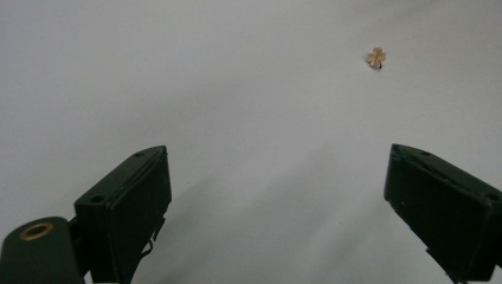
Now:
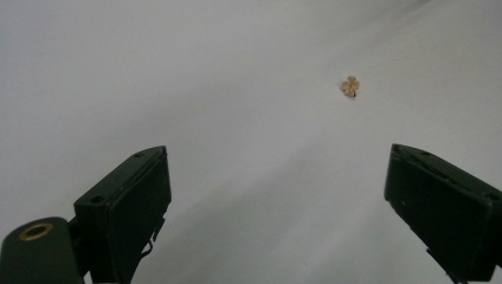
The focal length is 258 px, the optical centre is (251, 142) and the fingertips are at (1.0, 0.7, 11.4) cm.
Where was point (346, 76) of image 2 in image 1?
[372, 48]
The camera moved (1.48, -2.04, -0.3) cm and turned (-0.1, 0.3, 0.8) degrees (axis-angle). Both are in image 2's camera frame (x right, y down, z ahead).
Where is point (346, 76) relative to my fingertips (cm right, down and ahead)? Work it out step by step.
Same point in image 1: (372, 48)
Lens distortion: small
Corrected for the turn = (372, 48) rotated by (0.1, -0.3, -0.8) degrees = (369, 46)
Shift in y = 46 - 76 = -30 px
Pixels from centre = 46 - 142 = -96 px
Depth = (focal length * move down - pixels from centre * move ahead) / shift = (258 * (-2.04) - (-96) * (-0.3)) / (-30) = (-526.32 - 28.8) / (-30) = -555.12 / (-30) = 18.5 cm
Right of the camera = (x - centre x) * depth / focal length = (346 - 251) * 18.5 / 258 = 6.8 cm
Down from the camera = (y - centre y) * depth / focal length = (76 - 142) * 18.5 / 258 = -4.7 cm
Offset = (right, down, depth) - fingertips = (6.8, -4.7, 18.5) - (1.0, 0.7, 11.4) = (5.8, -5.4, 7.1) cm
Would closing now pinch that exact spot? no
